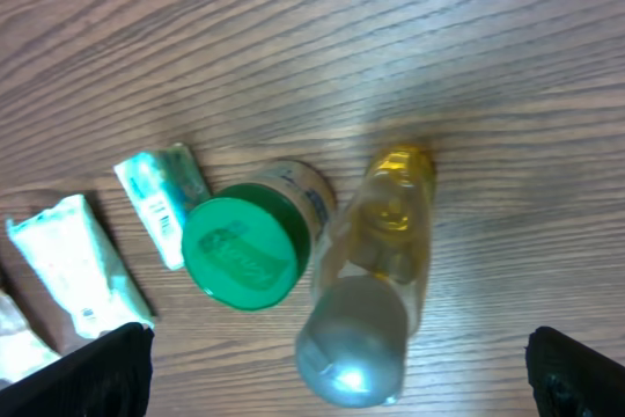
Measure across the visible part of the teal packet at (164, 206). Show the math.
True size ≈ 4.8 cm
Opposite edges: (141, 219), (205, 186)
Size in pixels = √((205 − 141)² + (219 − 186)²) = 72 px
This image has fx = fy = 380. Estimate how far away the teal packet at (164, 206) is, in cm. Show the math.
Depth = focal length × true size ÷ size in pixels = 380 × 4.8 ÷ 72 = 25.3 cm
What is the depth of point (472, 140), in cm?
22.9
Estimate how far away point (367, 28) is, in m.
0.220
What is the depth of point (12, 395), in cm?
6.0
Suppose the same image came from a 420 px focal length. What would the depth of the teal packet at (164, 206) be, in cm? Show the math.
Depth = focal length × true size ÷ size in pixels = 420 × 4.8 ÷ 72 = 28.0 cm
